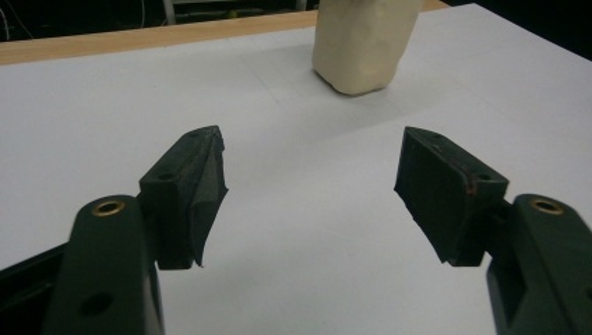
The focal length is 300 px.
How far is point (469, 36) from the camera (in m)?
0.499
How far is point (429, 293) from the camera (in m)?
0.199
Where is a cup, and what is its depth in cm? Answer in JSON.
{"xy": [362, 42], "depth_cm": 28.7}
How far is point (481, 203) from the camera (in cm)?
7.7
